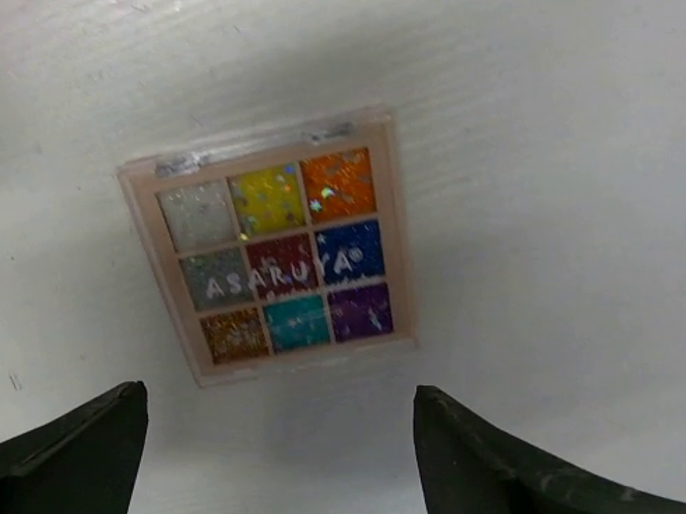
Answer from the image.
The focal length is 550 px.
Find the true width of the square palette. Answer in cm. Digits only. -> 7.1
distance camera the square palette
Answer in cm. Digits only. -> 15.5
